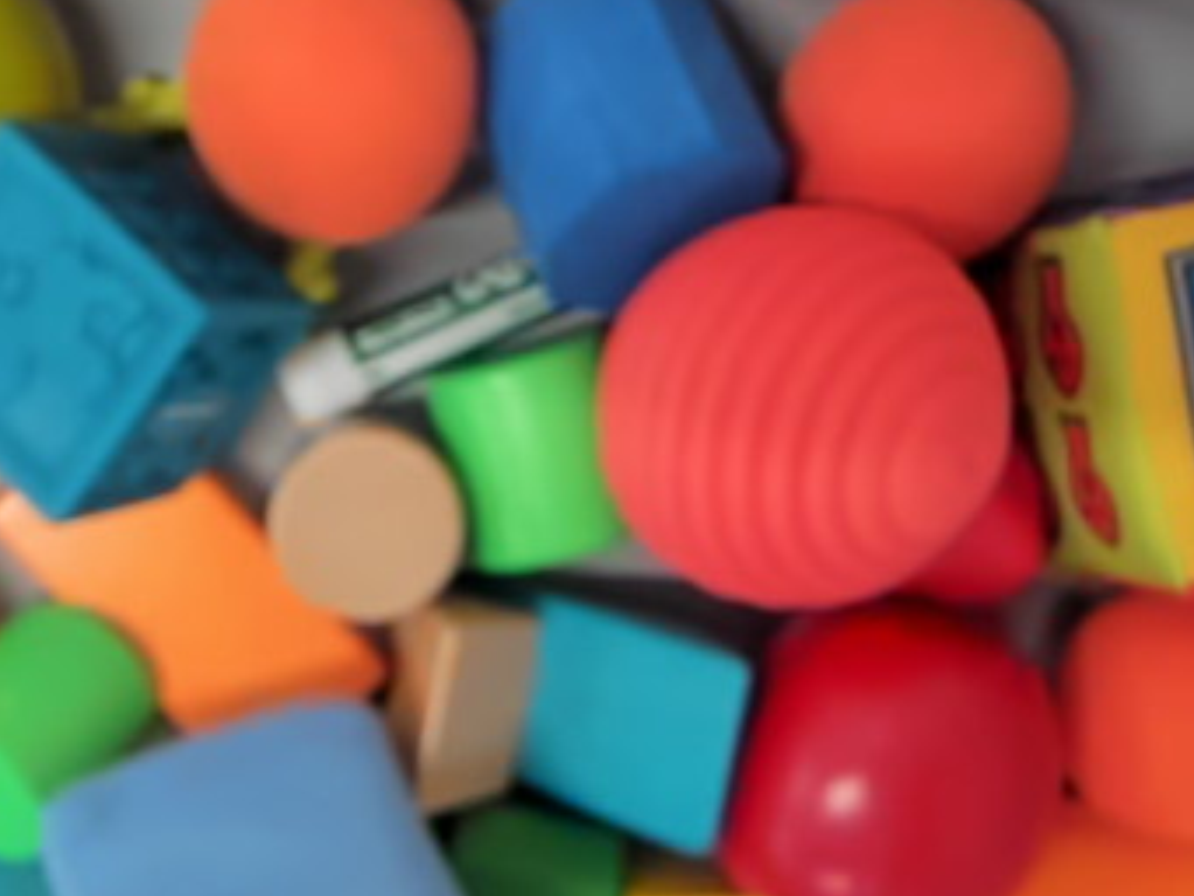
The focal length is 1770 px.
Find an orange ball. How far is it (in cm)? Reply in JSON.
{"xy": [334, 54], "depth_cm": 33.8}
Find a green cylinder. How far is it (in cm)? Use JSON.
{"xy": [47, 705], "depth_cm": 38.8}
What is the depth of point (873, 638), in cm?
38.4
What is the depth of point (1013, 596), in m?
0.43
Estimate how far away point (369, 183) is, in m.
0.35
